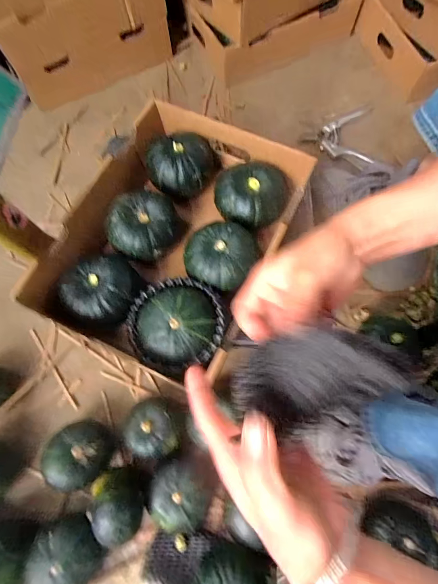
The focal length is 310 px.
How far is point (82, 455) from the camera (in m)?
0.419
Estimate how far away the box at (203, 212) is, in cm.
43.0
